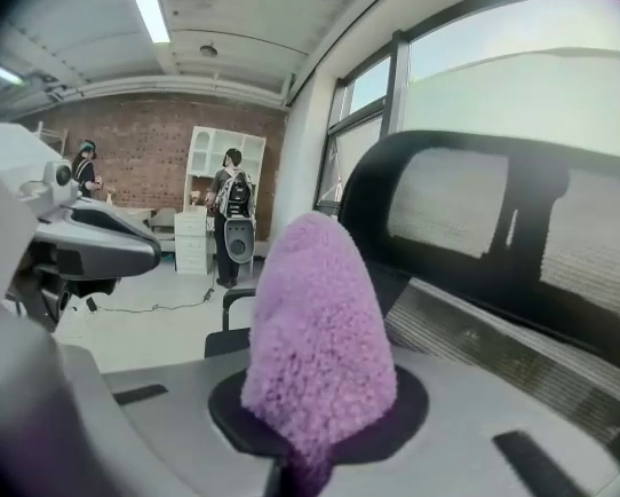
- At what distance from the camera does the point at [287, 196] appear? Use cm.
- 200.9 cm.
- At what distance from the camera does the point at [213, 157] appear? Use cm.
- 207.8 cm.
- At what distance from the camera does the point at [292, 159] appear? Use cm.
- 193.9 cm.
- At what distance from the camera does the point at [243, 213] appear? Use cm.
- 169.5 cm.
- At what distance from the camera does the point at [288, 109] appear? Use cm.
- 238.0 cm.
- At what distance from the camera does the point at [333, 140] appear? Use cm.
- 167.2 cm.
